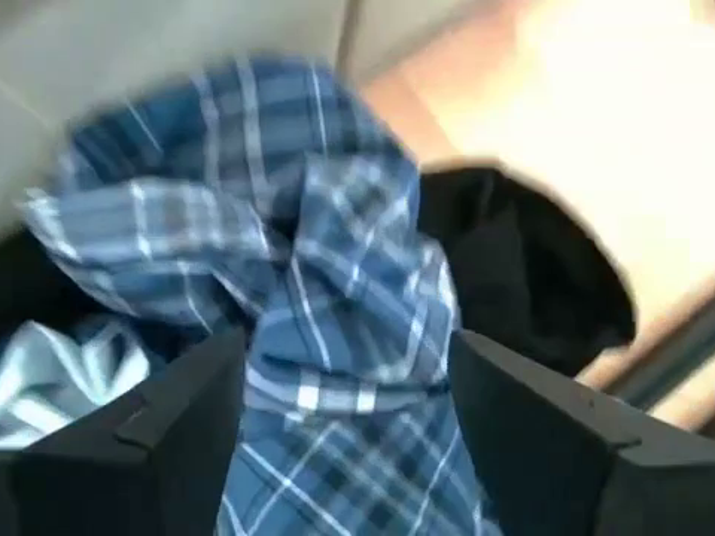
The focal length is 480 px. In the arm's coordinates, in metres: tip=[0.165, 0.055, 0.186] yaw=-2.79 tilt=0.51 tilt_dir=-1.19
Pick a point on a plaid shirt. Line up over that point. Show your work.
Plaid shirt: pixel (323, 268)
Going straight down, the gripper lands at: (343, 348)
Error right in the image ~ -0.007 m
Error up in the image ~ 0.026 m
Image right, in the arm's axes = (cos(yaw), sin(yaw)) = (cos(-2.79), sin(-2.79)) = (-0.939, -0.344)
Image up, in the arm's axes = (-sin(yaw), cos(yaw)) = (0.344, -0.939)
Move = error right * image right + error up * image up = -0.007 * (-0.939, -0.344) + 0.026 * (0.344, -0.939) = (0.016, -0.022) m
Goal = tip + move = (0.165, 0.055) + (0.016, -0.022) = (0.181, 0.033) m
Distance to move = sqrt(0.016**2 + (-0.022)**2) = 0.027 m
Lined up before moving (within 0.02 m)? 0.027 >= 0.02, so no
